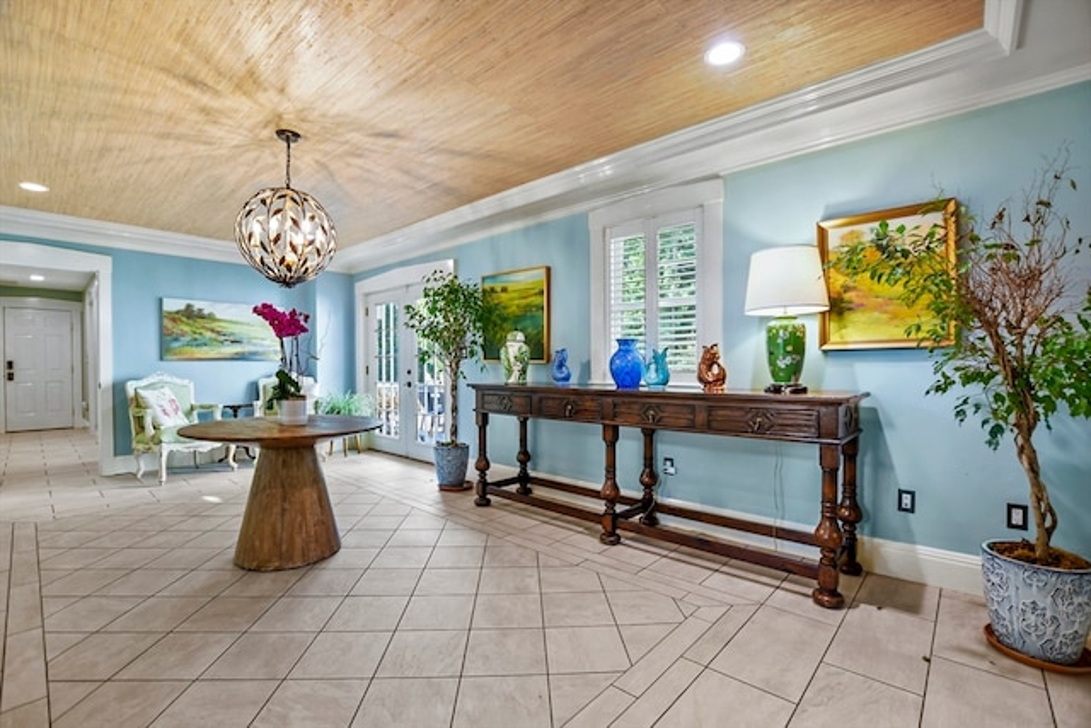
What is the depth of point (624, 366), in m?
3.262
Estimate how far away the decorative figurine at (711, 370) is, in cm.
288.1
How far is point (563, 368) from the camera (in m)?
3.803
